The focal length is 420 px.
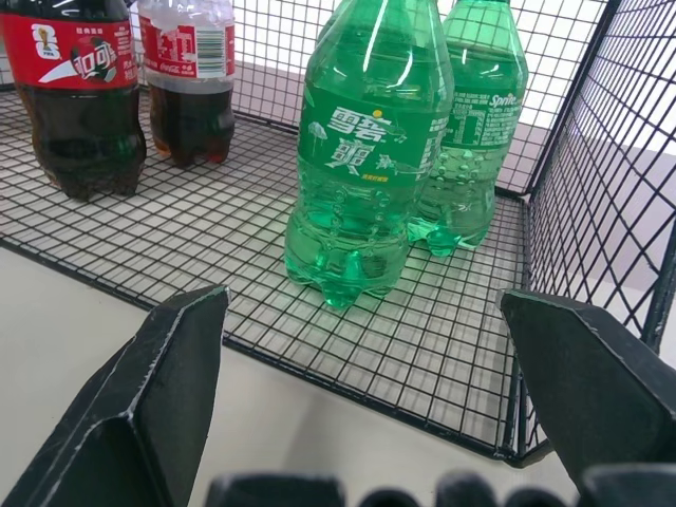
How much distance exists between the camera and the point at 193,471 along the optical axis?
2.92 inches

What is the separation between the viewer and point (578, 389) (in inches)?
2.91

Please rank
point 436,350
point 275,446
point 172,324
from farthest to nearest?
point 436,350, point 275,446, point 172,324

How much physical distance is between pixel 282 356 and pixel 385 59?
0.416 feet

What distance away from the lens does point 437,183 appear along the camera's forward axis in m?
0.246

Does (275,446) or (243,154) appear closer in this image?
(275,446)

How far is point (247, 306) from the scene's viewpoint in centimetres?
20.4

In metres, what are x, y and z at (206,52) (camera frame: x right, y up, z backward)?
(-0.087, 0.136, -0.278)

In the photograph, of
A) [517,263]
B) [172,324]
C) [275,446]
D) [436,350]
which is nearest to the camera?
[172,324]

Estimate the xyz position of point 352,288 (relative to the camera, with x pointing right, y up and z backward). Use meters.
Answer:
(0.009, -0.017, -0.203)

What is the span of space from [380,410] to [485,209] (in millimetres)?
153

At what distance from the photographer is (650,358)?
0.067 meters

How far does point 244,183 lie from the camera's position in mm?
316

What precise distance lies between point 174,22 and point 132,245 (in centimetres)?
14.9

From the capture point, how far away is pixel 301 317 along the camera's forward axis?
0.668 feet

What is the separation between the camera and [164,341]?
0.069 metres

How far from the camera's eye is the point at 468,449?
0.155m

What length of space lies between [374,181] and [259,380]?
3.74 inches

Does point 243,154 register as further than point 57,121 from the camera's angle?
Yes

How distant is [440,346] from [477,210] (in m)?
0.098

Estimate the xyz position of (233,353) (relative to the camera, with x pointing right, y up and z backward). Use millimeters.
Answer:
(-43, -42, -177)

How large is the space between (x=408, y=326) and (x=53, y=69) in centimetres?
22.8
